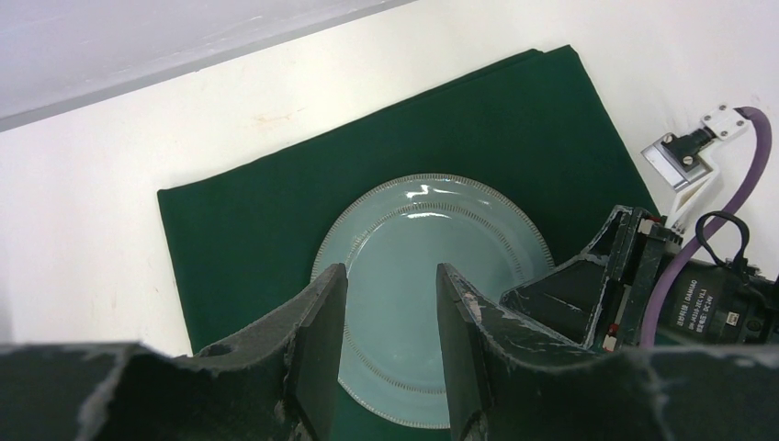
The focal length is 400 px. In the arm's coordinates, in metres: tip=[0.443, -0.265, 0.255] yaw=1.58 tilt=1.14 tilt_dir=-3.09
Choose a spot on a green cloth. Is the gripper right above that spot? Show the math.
Green cloth: pixel (510, 128)
Where the gripper would land: (414, 304)
Gap right in the image ≈ 0.100 m
Gap up in the image ≈ 0.171 m
Image right, in the arm's axes = (cos(yaw), sin(yaw)) = (cos(1.58), sin(1.58)) = (-0.009, 1.000)
Image up, in the arm's axes = (-sin(yaw), cos(yaw)) = (-1.000, -0.009)
Move = gap right × image right + gap up × image up = 0.100 × (-0.009, 1.000) + 0.171 × (-1.000, -0.009) = (-0.172, 0.098) m
Target = tip + move = (0.443, -0.265) + (-0.172, 0.098) = (0.271, -0.167) m
Distance to move = √((-0.172)² + 0.098²) = 0.198 m
Lined up (within 0.02 m)? 0.198 ≥ 0.02, so no
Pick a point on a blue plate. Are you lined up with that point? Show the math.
Blue plate: pixel (431, 220)
Where the gripper would land: (414, 304)
Gap right in the image ≈ 0.018 m
Gap up in the image ≈ 0.080 m
Image right, in the arm's axes = (cos(yaw), sin(yaw)) = (cos(1.58), sin(1.58)) = (-0.009, 1.000)
Image up, in the arm's axes = (-sin(yaw), cos(yaw)) = (-1.000, -0.009)
Move = gap right × image right + gap up × image up = 0.018 × (-0.009, 1.000) + 0.080 × (-1.000, -0.009) = (-0.080, 0.017) m
Target = tip + move = (0.443, -0.265) + (-0.080, 0.017) = (0.363, -0.248) m
Distance to move = √((-0.080)² + 0.017²) = 0.082 m
Lined up (within 0.02 m)? 0.082 ≥ 0.02, so no
